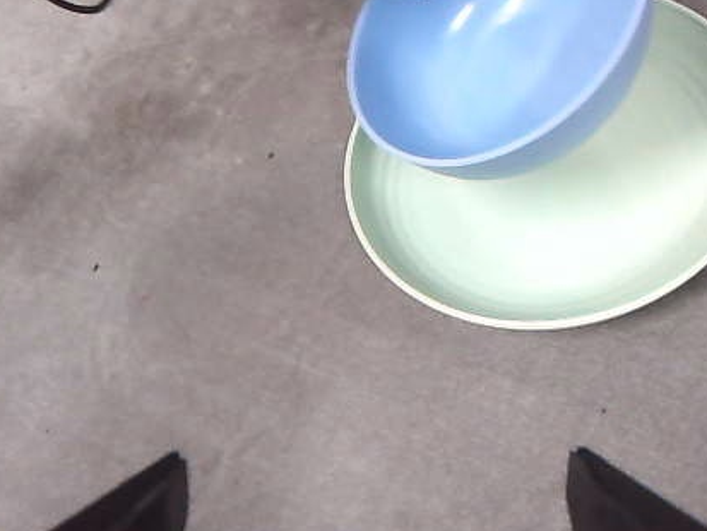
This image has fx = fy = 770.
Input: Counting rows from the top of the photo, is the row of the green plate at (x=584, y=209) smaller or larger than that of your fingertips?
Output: smaller
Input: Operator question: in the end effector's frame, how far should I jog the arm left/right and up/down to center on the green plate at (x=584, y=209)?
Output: 10.3cm to the right; 2.8cm down
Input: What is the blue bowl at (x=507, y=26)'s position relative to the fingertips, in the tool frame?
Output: 6.6cm to the right; 5.5cm up; 30.5cm forward
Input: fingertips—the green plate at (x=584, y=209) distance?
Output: 28.4cm
